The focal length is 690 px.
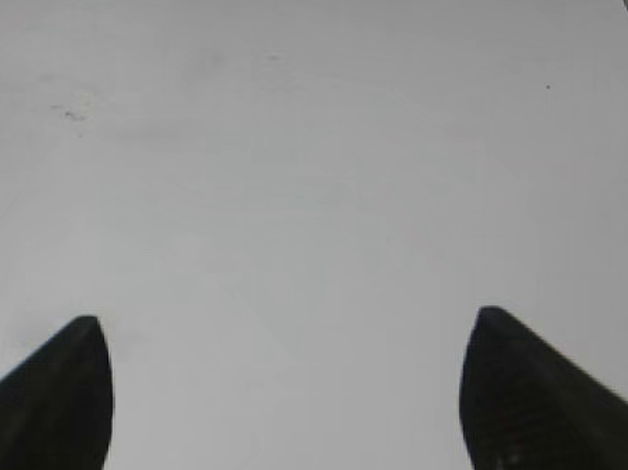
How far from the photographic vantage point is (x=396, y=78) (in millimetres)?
482

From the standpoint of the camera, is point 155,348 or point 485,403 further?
point 155,348

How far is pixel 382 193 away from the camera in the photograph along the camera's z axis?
41.1 centimetres

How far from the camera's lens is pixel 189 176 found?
407 mm

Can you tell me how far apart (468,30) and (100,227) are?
0.314 m

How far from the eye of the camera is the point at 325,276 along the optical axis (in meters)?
0.370

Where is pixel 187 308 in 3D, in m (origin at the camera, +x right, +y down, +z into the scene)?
(-0.064, 0.038, 0.350)

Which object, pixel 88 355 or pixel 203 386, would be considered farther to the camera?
pixel 203 386

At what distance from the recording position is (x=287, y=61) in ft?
1.589

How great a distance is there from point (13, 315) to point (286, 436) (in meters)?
0.147

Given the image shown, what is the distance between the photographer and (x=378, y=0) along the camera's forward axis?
0.540 metres

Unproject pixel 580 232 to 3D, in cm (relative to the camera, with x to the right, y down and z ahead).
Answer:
(15.4, -0.1, 40.5)

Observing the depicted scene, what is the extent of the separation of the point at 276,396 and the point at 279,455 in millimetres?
28

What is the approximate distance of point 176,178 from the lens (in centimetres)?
40.5

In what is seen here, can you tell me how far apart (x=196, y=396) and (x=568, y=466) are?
25.5cm

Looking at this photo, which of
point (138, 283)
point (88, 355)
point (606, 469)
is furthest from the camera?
point (138, 283)

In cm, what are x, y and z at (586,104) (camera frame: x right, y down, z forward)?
(18.6, -8.9, 47.9)

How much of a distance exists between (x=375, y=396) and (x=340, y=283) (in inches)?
2.56

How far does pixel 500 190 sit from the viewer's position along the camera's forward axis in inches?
16.57

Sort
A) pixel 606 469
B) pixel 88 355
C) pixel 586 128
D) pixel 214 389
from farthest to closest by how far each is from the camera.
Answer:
pixel 586 128 → pixel 214 389 → pixel 88 355 → pixel 606 469

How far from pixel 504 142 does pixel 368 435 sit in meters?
0.223

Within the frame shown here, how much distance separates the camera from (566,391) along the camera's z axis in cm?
9.2

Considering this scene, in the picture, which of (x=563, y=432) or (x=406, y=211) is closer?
(x=563, y=432)
